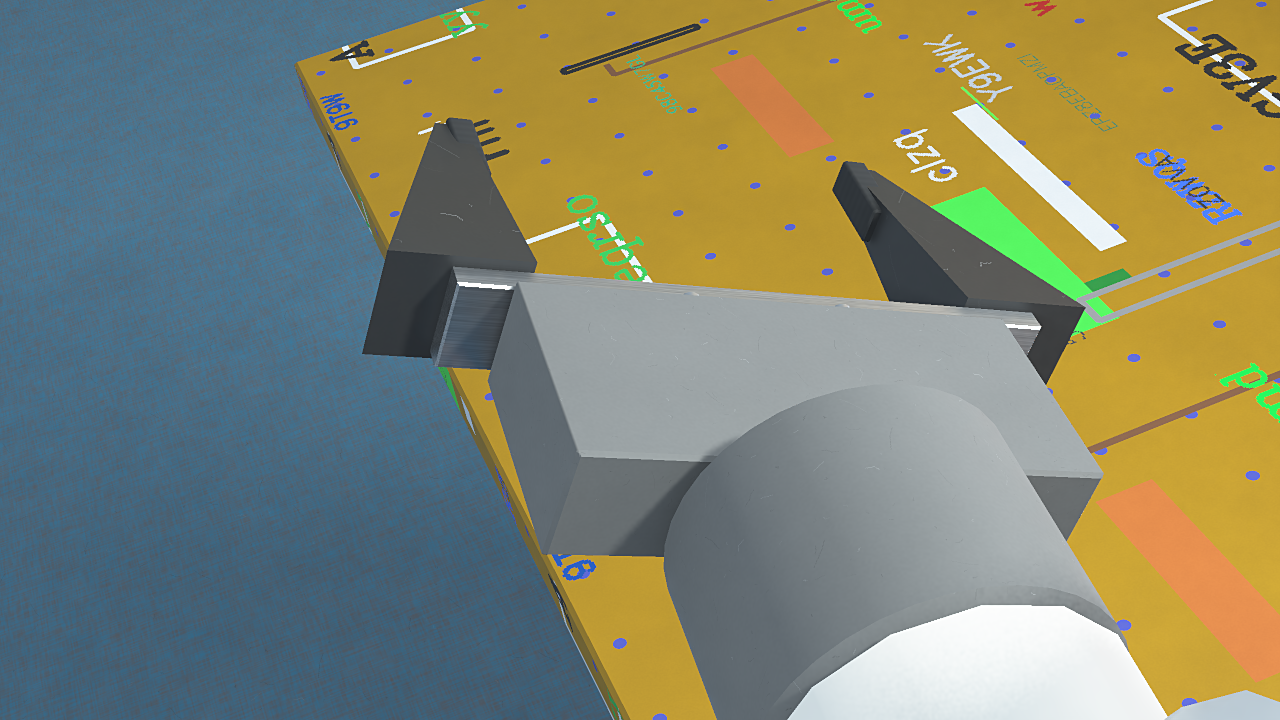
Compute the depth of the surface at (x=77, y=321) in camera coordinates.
245 cm
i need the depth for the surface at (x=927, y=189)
93 cm
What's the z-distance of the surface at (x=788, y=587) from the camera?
30 cm
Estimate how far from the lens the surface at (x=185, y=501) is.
214 cm
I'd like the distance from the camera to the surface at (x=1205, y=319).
82 cm
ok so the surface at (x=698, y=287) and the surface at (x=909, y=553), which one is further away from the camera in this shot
the surface at (x=698, y=287)
